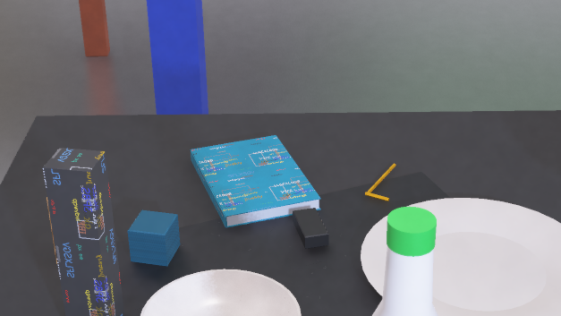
[request] Distance from camera to the point at (556,130): does it exceed 100 centimetres? Write 1 for yes and 0 for no.
[reply] 1
[request] Distance from camera to the book at (253,181): does it exceed 56 centimetres? Write 1 for yes and 0 for no.
[reply] 1
[request] Distance from camera to the block at (154,237): does it exceed 50 centimetres? Write 1 for yes and 0 for no.
[reply] 1
[request] Distance from camera to the point at (207,186): does it exceed 200 centimetres? Write 1 for yes and 0 for no.
[reply] 0
[request] Distance from camera to the point at (404,236): does it exceed 80 centimetres? Write 1 for yes and 0 for no.
[reply] 0
[request] Distance from camera to the box at (84,240): does it exceed 70 centimetres? Write 1 for yes and 0 for no.
[reply] 1
[request] what is distance of the point at (191,38) to the camera
(Unit: cm) Tell me briefly.
[reply] The estimated depth of the point at (191,38) from the camera is 276.0 centimetres.
